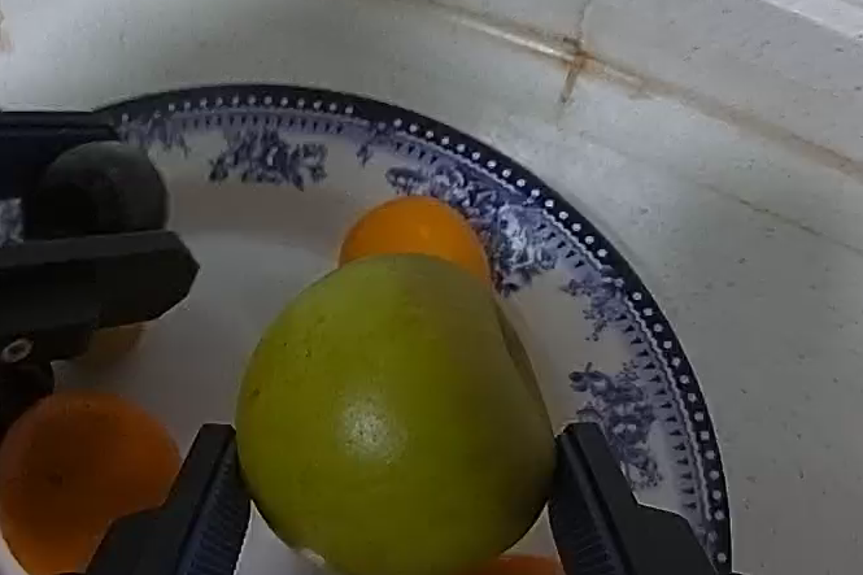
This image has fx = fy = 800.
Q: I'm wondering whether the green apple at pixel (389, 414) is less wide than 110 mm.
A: yes
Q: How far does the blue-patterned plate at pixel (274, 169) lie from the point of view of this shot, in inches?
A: 7.9 in
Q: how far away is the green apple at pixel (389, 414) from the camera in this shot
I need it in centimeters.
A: 9.9 cm
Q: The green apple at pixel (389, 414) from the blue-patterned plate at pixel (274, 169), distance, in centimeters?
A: 11.3 cm
